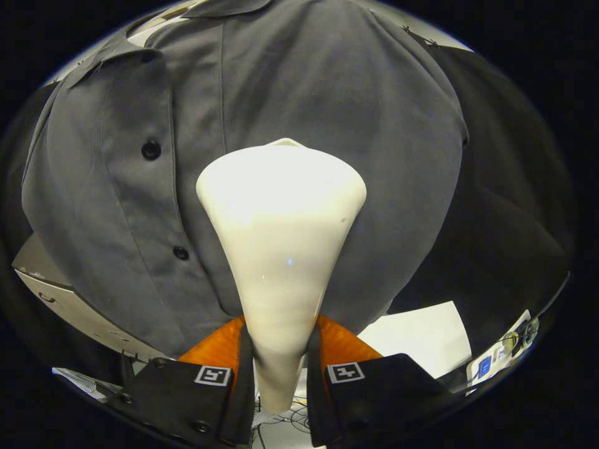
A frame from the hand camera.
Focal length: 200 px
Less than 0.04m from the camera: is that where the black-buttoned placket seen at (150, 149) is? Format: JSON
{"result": false}
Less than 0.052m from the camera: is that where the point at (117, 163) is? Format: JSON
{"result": false}
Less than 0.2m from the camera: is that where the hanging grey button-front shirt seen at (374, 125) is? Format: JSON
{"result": true}
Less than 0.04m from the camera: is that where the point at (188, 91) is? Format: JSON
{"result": false}
